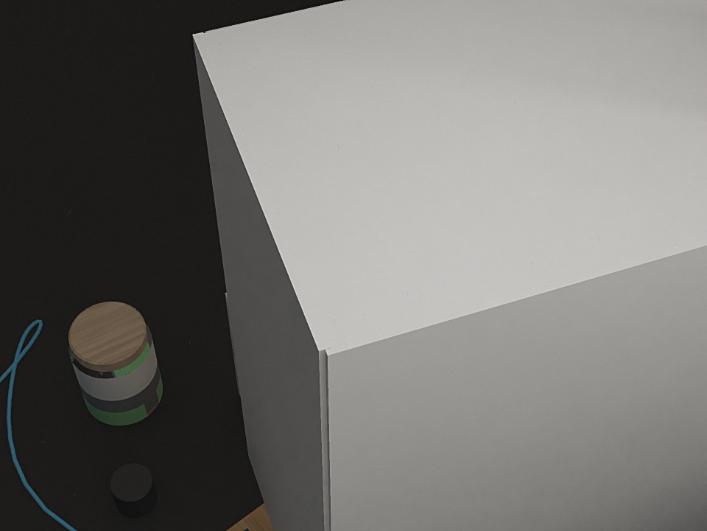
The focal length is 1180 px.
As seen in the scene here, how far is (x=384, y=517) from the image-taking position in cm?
72.8

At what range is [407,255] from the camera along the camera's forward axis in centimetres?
60.2

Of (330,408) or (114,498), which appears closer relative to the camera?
(330,408)

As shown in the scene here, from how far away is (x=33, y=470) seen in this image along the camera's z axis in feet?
3.61

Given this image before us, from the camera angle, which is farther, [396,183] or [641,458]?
[641,458]

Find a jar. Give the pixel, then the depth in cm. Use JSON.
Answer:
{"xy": [115, 363], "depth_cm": 104.7}

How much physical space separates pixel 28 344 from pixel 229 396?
8.41 inches

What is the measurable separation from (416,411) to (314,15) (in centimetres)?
25.0

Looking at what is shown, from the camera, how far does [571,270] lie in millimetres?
597

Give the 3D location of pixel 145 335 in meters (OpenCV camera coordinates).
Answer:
(-0.188, 0.064, 1.067)

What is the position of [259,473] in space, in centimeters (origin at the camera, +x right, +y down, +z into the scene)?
(-8.4, 18.5, 104.9)

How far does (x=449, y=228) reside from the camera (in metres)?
0.61

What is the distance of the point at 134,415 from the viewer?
1116 millimetres

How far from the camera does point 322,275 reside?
594mm

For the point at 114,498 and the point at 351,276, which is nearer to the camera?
the point at 351,276

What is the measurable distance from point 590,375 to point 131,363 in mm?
511

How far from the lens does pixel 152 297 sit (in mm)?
1224

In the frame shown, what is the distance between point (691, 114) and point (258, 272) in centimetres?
26.6
